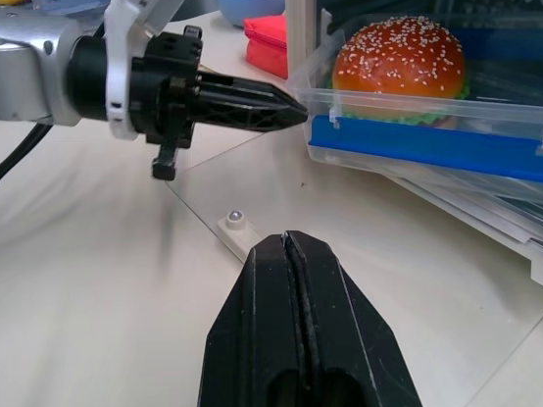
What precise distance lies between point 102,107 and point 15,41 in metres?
0.050

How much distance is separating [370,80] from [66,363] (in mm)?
258

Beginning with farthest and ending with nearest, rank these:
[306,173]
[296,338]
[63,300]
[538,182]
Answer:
[306,173], [63,300], [538,182], [296,338]

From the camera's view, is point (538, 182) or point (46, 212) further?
point (46, 212)

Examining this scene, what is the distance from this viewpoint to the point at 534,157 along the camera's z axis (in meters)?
0.196

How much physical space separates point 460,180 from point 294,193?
13.2 cm

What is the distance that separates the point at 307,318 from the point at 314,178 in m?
0.275

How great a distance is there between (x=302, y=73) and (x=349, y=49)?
0.036m

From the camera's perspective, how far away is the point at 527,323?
22.5 cm

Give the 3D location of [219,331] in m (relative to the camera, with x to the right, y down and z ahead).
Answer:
(-0.009, 0.022, 0.065)

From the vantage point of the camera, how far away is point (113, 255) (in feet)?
0.931

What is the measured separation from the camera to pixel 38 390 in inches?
8.42

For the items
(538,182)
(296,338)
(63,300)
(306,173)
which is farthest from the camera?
(306,173)

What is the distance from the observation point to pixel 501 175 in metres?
0.203

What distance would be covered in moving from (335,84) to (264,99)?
0.071 m

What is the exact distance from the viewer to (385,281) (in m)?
0.251

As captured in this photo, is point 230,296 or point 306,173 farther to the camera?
point 306,173

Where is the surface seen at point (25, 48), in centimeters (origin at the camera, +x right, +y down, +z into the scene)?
(-12.6, -7.9, 19.6)

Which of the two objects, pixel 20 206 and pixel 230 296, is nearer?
pixel 230 296

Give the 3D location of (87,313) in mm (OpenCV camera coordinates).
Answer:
(-121, 72, 250)

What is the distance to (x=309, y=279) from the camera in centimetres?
7.1

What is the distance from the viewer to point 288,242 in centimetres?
8.6

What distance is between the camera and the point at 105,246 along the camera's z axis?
29.1 cm
